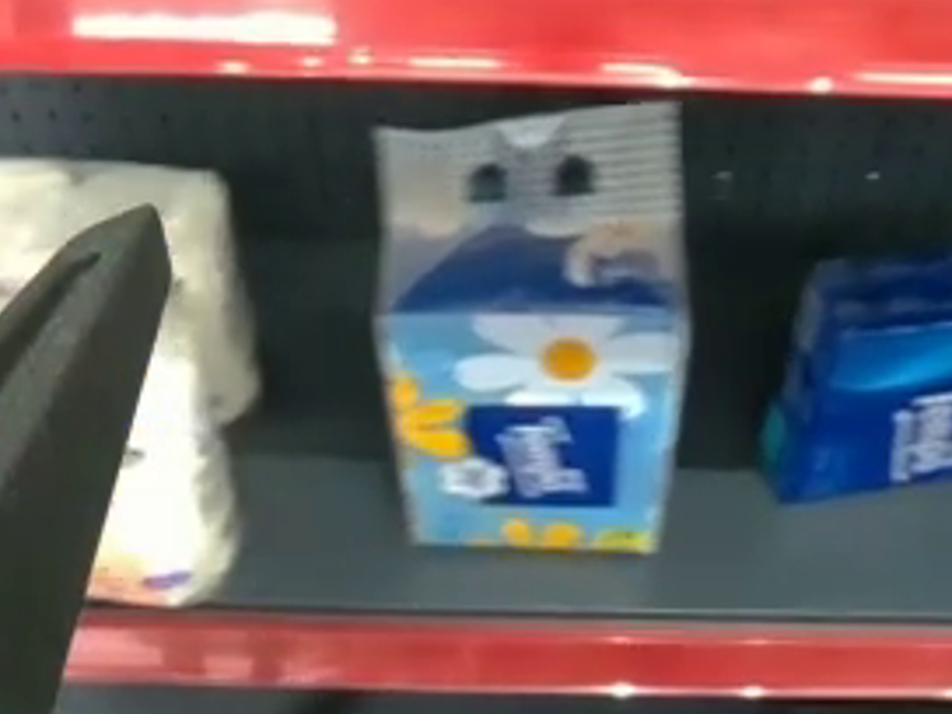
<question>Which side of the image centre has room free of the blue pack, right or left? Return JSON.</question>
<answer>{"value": "left"}</answer>
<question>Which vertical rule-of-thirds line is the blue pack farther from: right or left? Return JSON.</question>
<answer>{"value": "left"}</answer>
